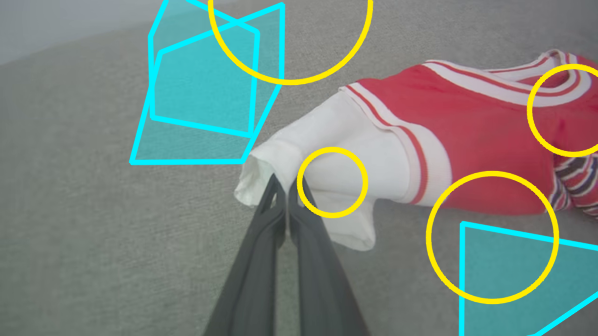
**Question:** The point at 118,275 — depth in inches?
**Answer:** Maybe 5.7 inches.

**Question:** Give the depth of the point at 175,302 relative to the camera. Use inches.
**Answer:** Looks like 5.5 inches.

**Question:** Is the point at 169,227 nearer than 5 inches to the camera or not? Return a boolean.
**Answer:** False

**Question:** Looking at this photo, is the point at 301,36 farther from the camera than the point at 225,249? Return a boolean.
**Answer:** True

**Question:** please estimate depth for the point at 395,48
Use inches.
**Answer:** I'd say 9.1 inches.

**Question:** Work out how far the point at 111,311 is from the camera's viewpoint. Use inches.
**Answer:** 5.4 inches or so.

